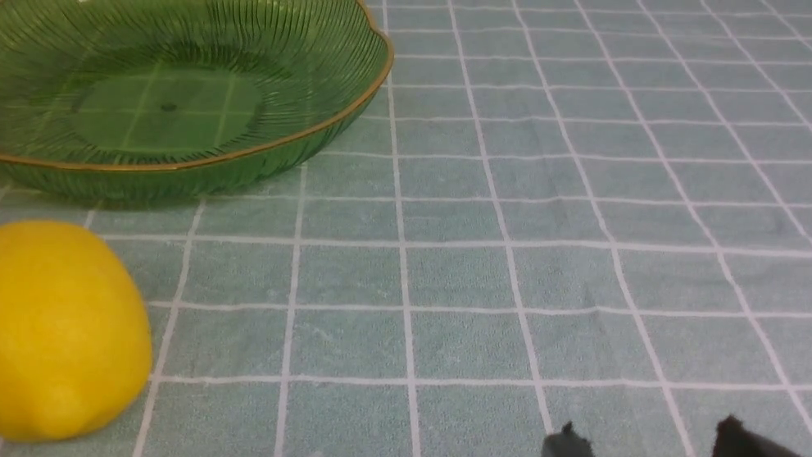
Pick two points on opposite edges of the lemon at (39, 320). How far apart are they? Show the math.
Actual size ≈ 7.6 cm
Edges: (20, 222), (63, 439)
Size in the image = √((63 - 20)² + (439 - 222)²) = 221 px
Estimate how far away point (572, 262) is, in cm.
33.8
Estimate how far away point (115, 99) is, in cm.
44.4
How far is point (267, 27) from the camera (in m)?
0.478
